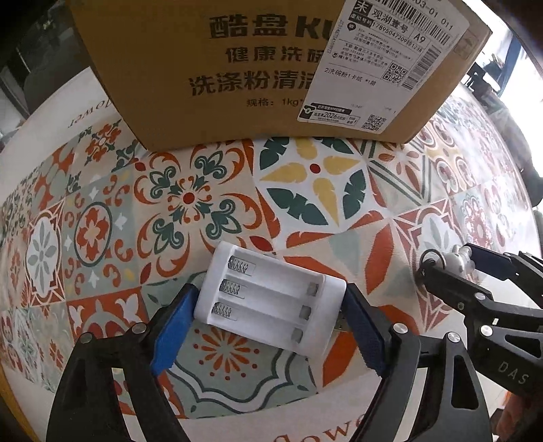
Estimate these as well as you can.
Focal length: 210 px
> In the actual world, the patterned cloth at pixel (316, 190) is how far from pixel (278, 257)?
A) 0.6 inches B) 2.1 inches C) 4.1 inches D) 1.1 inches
B
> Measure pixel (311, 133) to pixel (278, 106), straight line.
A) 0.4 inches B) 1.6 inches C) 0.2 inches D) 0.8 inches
B
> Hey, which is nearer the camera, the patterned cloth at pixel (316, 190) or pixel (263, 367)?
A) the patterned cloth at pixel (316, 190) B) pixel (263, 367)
B
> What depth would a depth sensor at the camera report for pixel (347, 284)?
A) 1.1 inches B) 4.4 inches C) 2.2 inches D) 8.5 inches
B
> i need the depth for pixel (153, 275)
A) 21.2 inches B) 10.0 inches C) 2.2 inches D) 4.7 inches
D
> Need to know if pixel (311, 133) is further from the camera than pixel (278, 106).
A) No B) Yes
B
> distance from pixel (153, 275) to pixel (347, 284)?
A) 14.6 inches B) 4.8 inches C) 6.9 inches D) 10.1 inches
B
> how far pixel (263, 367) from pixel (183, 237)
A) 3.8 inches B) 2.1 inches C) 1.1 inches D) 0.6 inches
A
